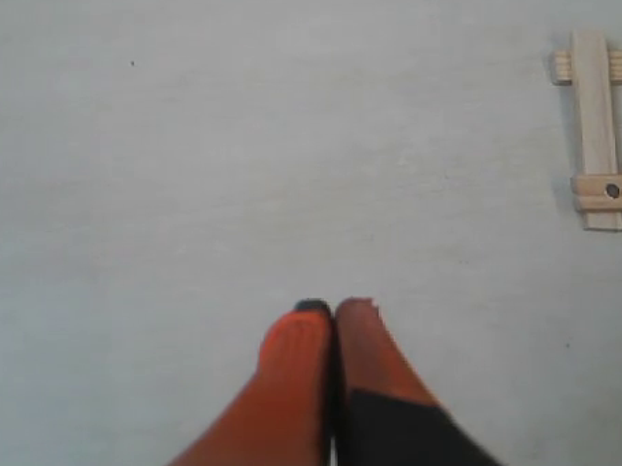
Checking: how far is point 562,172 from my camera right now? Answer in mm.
about 348mm
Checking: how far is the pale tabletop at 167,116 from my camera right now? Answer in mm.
about 337mm
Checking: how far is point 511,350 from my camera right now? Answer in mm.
about 320mm
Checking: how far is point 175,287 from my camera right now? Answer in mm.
about 314mm
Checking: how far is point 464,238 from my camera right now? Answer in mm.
about 333mm
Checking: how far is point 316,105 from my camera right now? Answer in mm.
about 346mm
